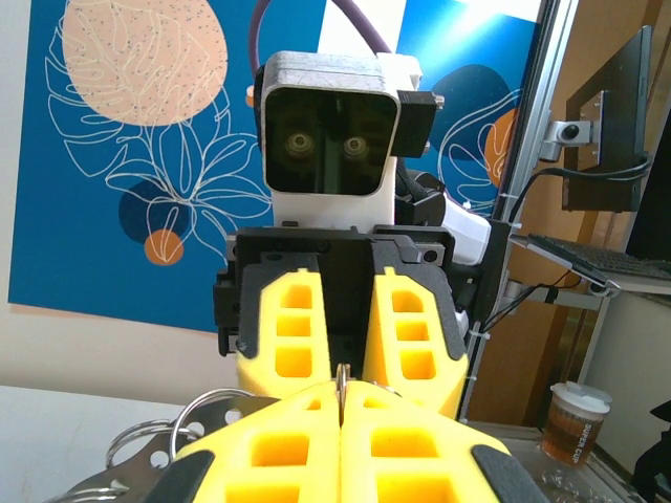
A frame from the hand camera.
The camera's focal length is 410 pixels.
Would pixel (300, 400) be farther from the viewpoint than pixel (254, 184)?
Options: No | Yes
No

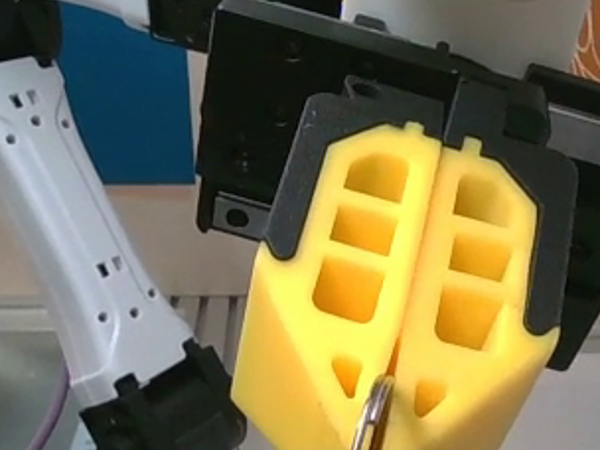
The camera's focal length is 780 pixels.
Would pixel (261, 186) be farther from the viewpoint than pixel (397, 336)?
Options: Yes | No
Yes

